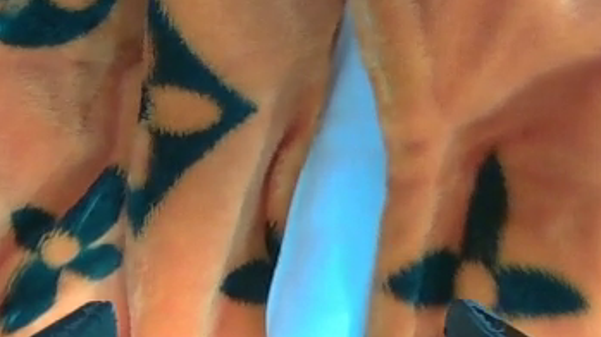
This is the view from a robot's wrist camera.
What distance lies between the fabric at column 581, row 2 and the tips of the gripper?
approx. 3.4 inches
